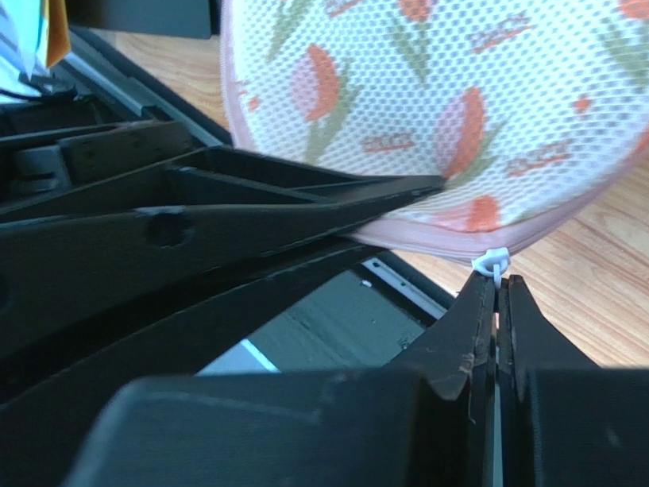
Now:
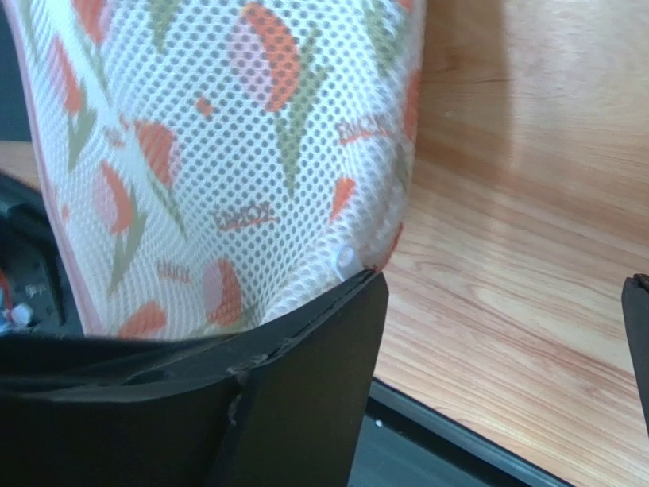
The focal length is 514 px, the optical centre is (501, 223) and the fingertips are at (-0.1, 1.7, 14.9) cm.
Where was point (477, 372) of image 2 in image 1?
[586, 312]
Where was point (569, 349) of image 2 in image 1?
out of view
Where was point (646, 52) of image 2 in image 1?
out of view
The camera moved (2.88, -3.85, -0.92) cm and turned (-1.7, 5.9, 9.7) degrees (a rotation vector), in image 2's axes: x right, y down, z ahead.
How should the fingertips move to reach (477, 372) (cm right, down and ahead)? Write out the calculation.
In image 1: (586, 312)
Lens distortion: small
Without the rotation = (586, 312) rotated by (1.7, -5.9, -9.7) degrees = (545, 285)
Parallax in y = 285 - 372 = -87 px
Pixels from centre = 285 - 223 = 62 px
Depth = (focal length * move down - pixels from centre * move ahead) / parallax = (514 * (-3.85) - 62 * (-0.92)) / (-87) = (-1978.9 - (-57.04)) / (-87) = -1921.86 / (-87) = 22.1 cm
Right of the camera = (x - centre x) * depth / focal length = (477 - 501) * 22.1 / 514 = -1.0 cm
Down from the camera = (y - centre y) * depth / focal length = (372 - 223) * 22.1 / 514 = 6.4 cm
Offset = (right, down, depth) - fingertips = (-1.0, 6.4, 22.1) - (-0.1, 1.7, 14.9) = (-0.9, 4.7, 7.2) cm
Between the fingers? no
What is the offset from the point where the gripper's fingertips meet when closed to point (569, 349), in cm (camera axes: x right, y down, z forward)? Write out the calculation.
In image 1: out of view, so can't triangulate
Depth by eye: about 19.4 cm
Right of the camera = (x - centre x) * depth / focal length = (569 - 501) * 19.4 / 514 = 2.6 cm
Down from the camera = (y - centre y) * depth / focal length = (349 - 223) * 19.4 / 514 = 4.8 cm
Offset = (right, down, depth) - fingertips = (2.6, 4.8, 19.4) - (-0.1, 1.7, 14.9) = (2.7, 3.1, 4.5) cm
Between the fingers? no
